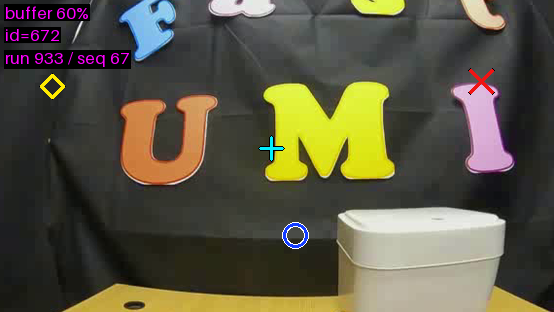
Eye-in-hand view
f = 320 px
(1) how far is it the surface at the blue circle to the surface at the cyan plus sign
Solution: 25.6 cm
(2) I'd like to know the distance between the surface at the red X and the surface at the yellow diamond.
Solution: 132.4 cm
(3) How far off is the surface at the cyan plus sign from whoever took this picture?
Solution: 79.2 cm
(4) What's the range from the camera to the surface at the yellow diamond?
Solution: 80.2 cm
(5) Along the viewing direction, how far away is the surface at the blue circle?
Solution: 72.4 cm
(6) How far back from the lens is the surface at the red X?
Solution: 75.4 cm
